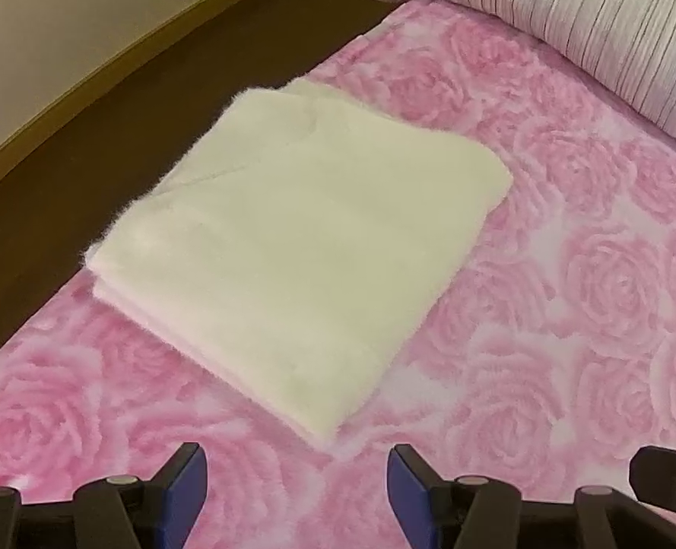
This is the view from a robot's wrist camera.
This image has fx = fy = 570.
how far away is the surface at 448,184 from the camera in this shot
48.7 cm.
Depth ordering question: the surface at 128,116 in front of the surface at 290,342 relative to the camera? Write 1 for yes and 0 for no.
0
When you look at this picture and think about how far things are from the camera, which would you say is nearer, the surface at 531,415 or the surface at 92,176?
The surface at 531,415.
How far back from the lens is the surface at 553,313?
48.4 cm.
Depth estimate for the surface at 260,189, please.
43.8 cm.
